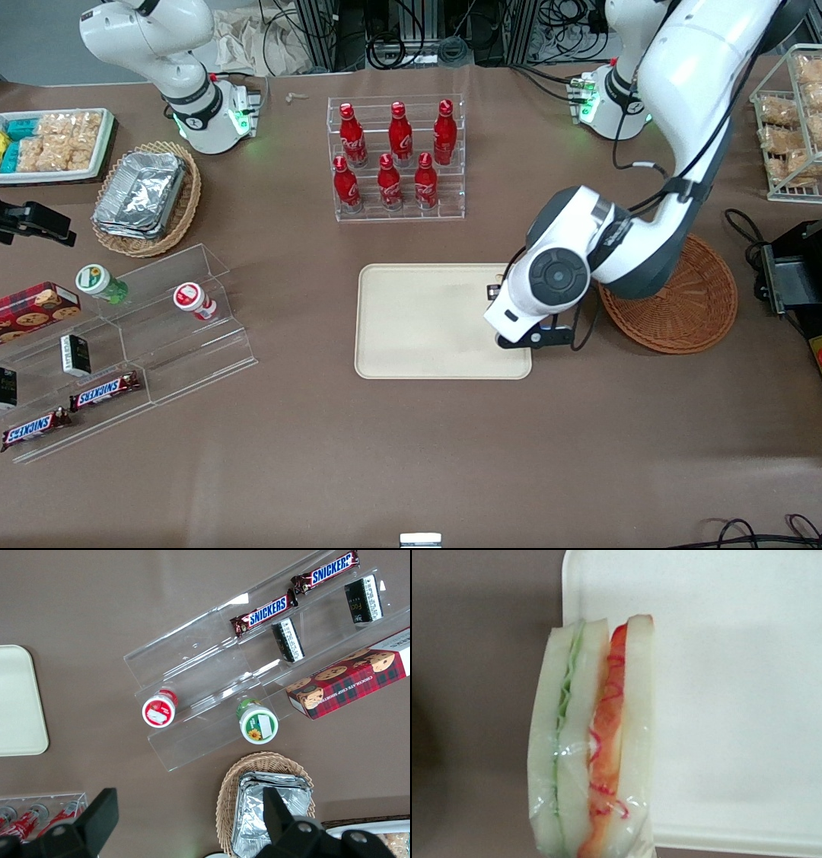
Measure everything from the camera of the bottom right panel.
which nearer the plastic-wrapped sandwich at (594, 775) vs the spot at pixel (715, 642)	The plastic-wrapped sandwich at (594, 775).
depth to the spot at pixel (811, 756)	30 centimetres.
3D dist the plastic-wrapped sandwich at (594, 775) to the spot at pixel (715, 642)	18 centimetres.
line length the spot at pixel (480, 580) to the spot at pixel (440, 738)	14 centimetres.
